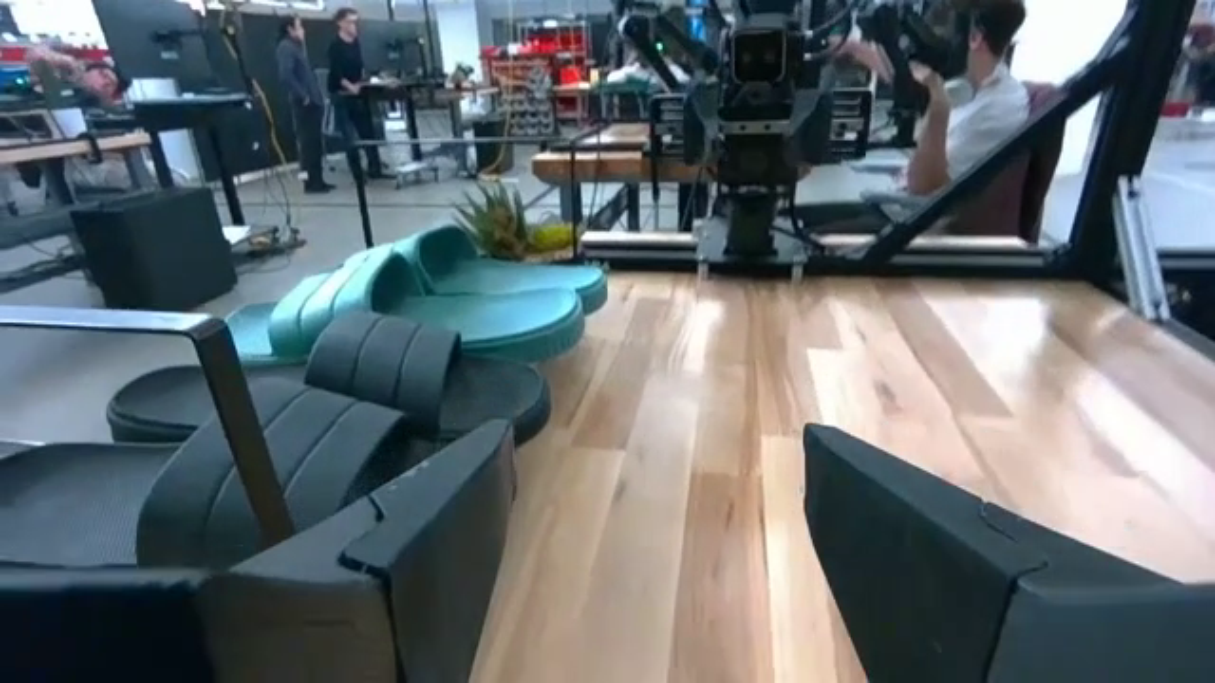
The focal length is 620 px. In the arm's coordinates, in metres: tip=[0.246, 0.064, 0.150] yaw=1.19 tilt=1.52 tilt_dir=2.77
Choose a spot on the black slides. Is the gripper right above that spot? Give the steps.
Black slides: at (361, 410)
Spot straight below the gripper: below the picture
Offset right in the picture ~ -0.128 m
Offset up in the picture ~ 0.151 m
Picture right, in the arm's axes = (cos(yaw), sin(yaw)) = (cos(1.19), sin(1.19)) = (0.372, 0.928)
Picture up, in the arm's axes = (-sin(yaw), cos(yaw)) = (-0.928, 0.372)
Move = offset right * picture right + offset up * picture up = -0.128 * (0.372, 0.928) + 0.151 * (-0.928, 0.372) = (-0.188, -0.063) m
Goal = tip + move = (0.246, 0.064) + (-0.188, -0.063) = (0.058, 0.001) m
Length of the move = sqrt((-0.188)**2 + (-0.063)**2) = 0.198 m
Lined up (within 0.02 m)? 0.198 >= 0.02, so no
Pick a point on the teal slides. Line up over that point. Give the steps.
Teal slides: at (447, 302)
Spot straight below the gripper: below the picture
Offset right in the picture ~ -0.143 m
Offset up in the picture ~ 0.353 m
Picture right, in the arm's axes = (cos(yaw), sin(yaw)) = (cos(1.19), sin(1.19)) = (0.372, 0.928)
Picture up, in the arm's axes = (-sin(yaw), cos(yaw)) = (-0.928, 0.372)
Move = offset right * picture right + offset up * picture up = -0.143 * (0.372, 0.928) + 0.353 * (-0.928, 0.372) = (-0.381, -0.001) m
Goal = tip + move = (0.246, 0.064) + (-0.381, -0.001) = (-0.135, 0.063) m
Length of the move = sqrt((-0.381)**2 + (-0.001)**2) = 0.381 m
Lined up before the move (within 0.02 m)? 0.381 >= 0.02, so no
